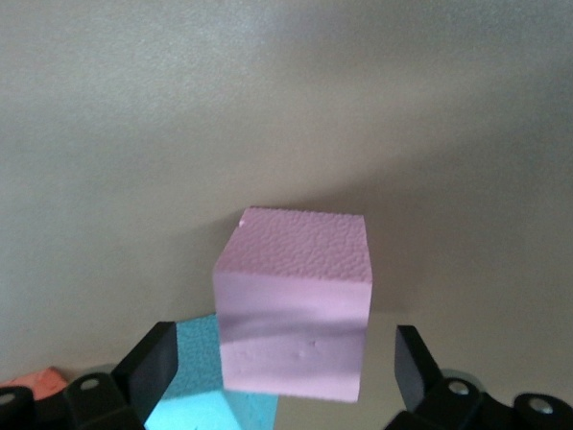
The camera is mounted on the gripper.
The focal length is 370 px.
Relative to the claw's center line in the wrist camera, how far up or down is the pink foam cube at (293, 299)? Report lengths in centimeters. Use a full sentence.
In the wrist view, the vertical jog that puts the tool tip in line with the pink foam cube at (293, 299) is 2.8 cm up.
